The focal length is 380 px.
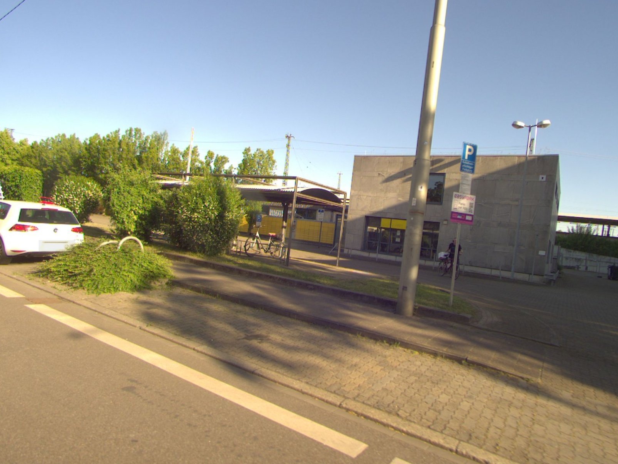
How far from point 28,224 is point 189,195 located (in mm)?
3856

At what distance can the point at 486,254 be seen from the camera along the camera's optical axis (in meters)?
21.2

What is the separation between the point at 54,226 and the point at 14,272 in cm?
136

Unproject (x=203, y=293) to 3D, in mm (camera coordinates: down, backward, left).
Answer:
(1218, -7956, 2157)

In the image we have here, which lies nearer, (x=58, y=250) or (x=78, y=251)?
(x=78, y=251)

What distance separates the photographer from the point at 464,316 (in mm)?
6793

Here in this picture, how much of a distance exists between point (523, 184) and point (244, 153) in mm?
23095

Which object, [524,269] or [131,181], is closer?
[131,181]

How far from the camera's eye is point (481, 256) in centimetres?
2140

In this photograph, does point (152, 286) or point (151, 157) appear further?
point (151, 157)

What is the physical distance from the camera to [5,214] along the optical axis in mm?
9662

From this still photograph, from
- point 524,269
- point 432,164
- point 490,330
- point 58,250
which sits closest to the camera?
point 490,330

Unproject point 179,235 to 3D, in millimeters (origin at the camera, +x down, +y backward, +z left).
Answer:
(123, -12753, 4194)

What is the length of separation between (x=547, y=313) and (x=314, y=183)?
787 centimetres

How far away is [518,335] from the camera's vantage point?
20.7 feet

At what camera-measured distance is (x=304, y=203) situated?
49.7 ft

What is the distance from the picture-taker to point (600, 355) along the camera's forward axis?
18.6ft

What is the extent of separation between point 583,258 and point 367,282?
70.1 meters

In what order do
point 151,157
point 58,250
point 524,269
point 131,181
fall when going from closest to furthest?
1. point 58,250
2. point 131,181
3. point 524,269
4. point 151,157

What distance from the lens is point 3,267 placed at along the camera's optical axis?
9214 millimetres

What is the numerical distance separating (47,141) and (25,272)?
59.4m

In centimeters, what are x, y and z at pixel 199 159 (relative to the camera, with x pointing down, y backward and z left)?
(-746, -4219, 1175)

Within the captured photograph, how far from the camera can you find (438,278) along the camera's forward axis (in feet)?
54.0
